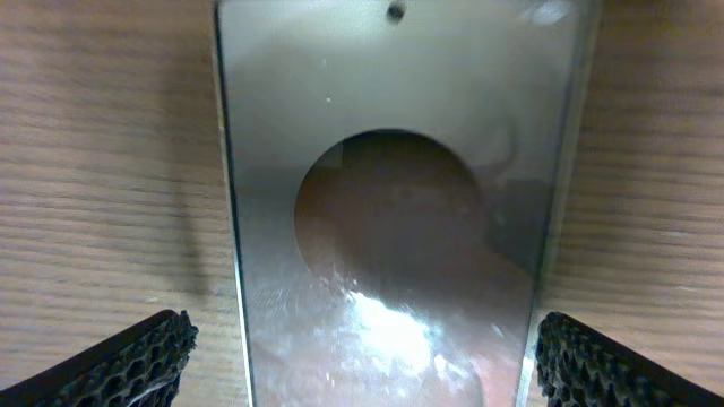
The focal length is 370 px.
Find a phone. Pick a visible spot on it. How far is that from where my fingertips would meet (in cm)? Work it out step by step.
Where the fingertips would meet: pixel (361, 334), depth ≈ 9.5 cm
Phone: pixel (401, 103), depth ≈ 8.8 cm
Forward = object depth − fingertip depth = 8.8 − 9.5 = -0.7 cm
Right of the fingertips ≈ 1.0 cm
Down from the fingertips ≈ -5.8 cm
Total distance = √(forward² + right² + down²) = √((-0.7)² + 1.0² + (-5.8)²) = 5.9 cm
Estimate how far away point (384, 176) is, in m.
0.093
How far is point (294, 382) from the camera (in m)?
0.113
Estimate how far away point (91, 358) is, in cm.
6.7
